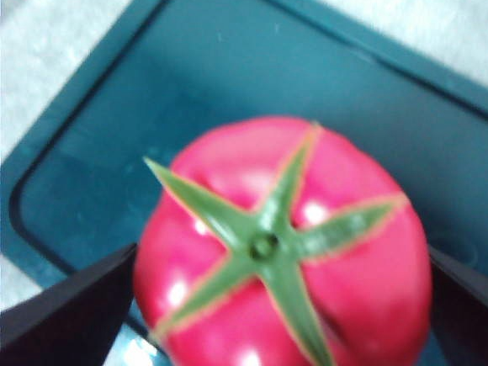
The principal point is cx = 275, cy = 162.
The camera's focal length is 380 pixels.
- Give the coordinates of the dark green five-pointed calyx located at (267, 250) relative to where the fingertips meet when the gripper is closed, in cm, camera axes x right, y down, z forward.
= (-0.3, -1.1, -4.3)
